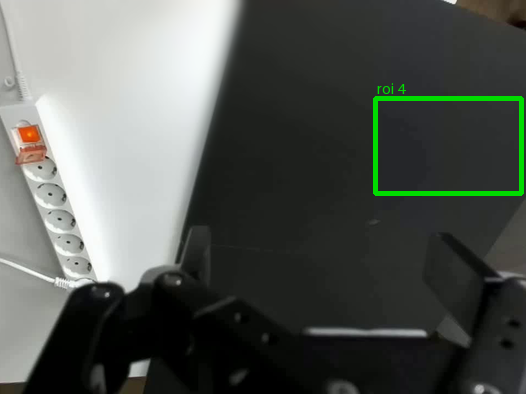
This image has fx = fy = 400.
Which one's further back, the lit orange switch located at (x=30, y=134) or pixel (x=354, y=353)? The lit orange switch located at (x=30, y=134), I'd say.
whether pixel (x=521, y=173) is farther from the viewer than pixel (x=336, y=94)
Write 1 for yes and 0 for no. 1
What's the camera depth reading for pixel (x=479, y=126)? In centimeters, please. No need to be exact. About 69 centimetres.
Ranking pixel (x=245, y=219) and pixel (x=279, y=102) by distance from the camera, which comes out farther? Pixel (x=245, y=219) is further.
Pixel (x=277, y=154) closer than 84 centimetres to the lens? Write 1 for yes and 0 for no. 1
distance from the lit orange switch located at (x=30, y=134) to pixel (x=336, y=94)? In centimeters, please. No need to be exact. 42 centimetres or so.
